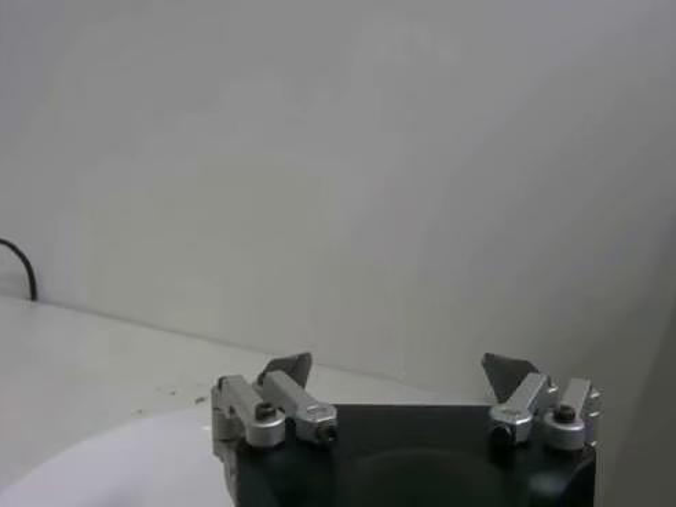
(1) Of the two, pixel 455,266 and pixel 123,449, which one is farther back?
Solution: Pixel 455,266.
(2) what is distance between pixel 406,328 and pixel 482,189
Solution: 20.6 cm.
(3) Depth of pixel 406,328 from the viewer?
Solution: 59.3 cm.
